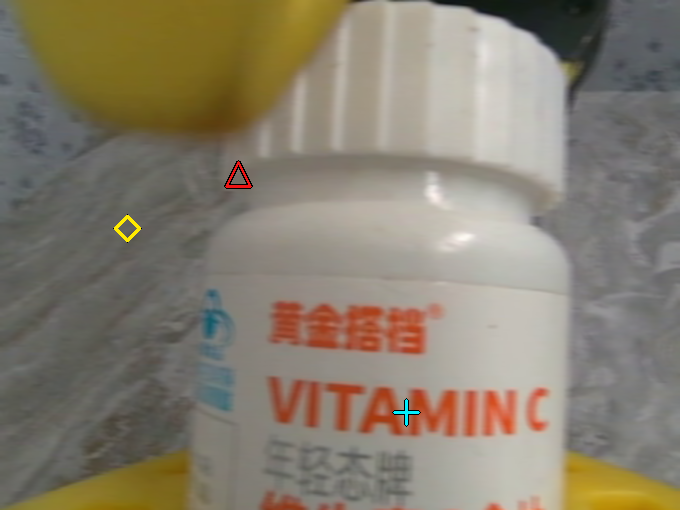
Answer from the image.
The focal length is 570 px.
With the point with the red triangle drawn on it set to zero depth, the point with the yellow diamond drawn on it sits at 370 mm.
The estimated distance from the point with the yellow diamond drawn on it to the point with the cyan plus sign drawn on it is 418 mm.
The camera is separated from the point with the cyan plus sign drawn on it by 49 mm.
